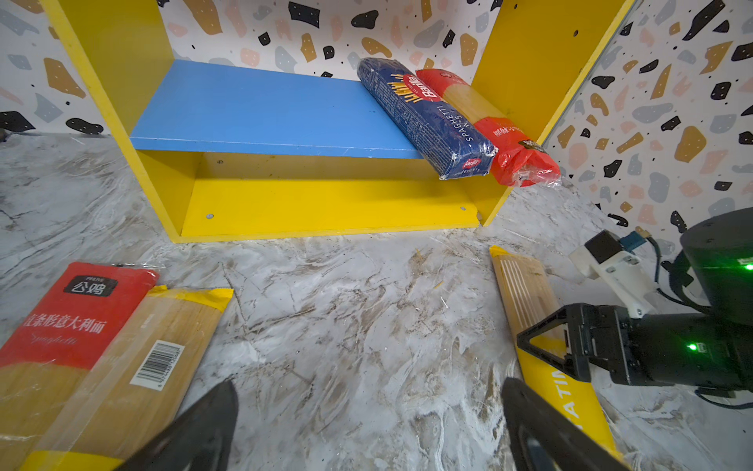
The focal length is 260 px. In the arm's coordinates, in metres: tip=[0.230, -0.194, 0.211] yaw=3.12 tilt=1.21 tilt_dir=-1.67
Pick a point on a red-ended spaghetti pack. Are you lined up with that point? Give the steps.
Red-ended spaghetti pack: at (524, 165)
Spot straight below the gripper: (326, 466)
Offset right in the picture ~ 0.201 m
Offset up in the picture ~ 0.259 m
Picture right, in the arm's axes = (cos(yaw), sin(yaw)) = (cos(3.12), sin(3.12)) = (-1.000, 0.022)
Picture up, in the arm's axes = (-sin(yaw), cos(yaw)) = (-0.022, -1.000)
Move = offset right * picture right + offset up * picture up = 0.201 * (-1.000, 0.022) + 0.259 * (-0.022, -1.000) = (-0.207, -0.255) m
Goal = tip + move = (0.230, -0.194) + (-0.207, -0.255) = (0.023, -0.449) m
Length of the move = sqrt((-0.207)**2 + (-0.255)**2) = 0.328 m
Lined up (within 0.02 m)? 0.328 >= 0.02, so no
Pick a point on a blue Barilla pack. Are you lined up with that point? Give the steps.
Blue Barilla pack: at (445, 138)
Spot straight below the gripper: (326, 466)
Offset right in the picture ~ 0.092 m
Offset up in the picture ~ 0.257 m
Picture right, in the arm's axes = (cos(yaw), sin(yaw)) = (cos(3.12), sin(3.12)) = (-1.000, 0.022)
Picture up, in the arm's axes = (-sin(yaw), cos(yaw)) = (-0.022, -1.000)
Move = offset right * picture right + offset up * picture up = 0.092 * (-1.000, 0.022) + 0.257 * (-0.022, -1.000) = (-0.098, -0.255) m
Goal = tip + move = (0.230, -0.194) + (-0.098, -0.255) = (0.132, -0.449) m
Length of the move = sqrt((-0.098)**2 + (-0.255)**2) = 0.273 m
Lined up (within 0.02 m)? 0.273 >= 0.02, so no
